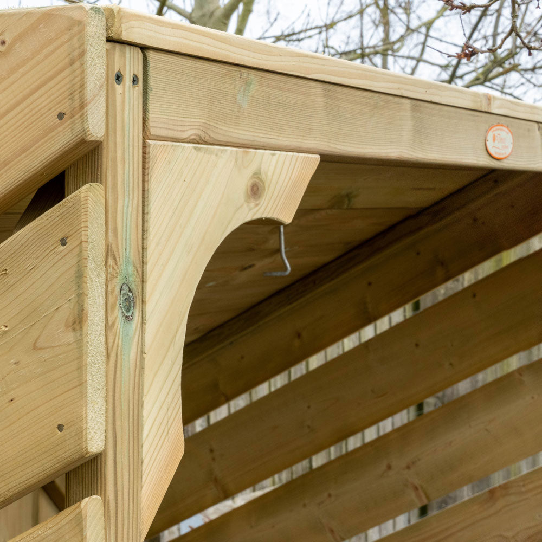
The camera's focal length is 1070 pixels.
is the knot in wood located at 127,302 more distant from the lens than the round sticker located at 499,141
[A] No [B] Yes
A
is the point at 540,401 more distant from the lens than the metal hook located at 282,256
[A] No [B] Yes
B
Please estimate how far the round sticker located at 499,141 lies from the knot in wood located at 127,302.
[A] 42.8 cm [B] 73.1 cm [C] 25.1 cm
B
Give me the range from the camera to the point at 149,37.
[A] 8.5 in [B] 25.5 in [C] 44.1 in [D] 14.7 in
C
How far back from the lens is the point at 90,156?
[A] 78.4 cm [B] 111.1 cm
B
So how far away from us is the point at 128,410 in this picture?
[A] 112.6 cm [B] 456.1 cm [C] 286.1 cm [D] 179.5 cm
A
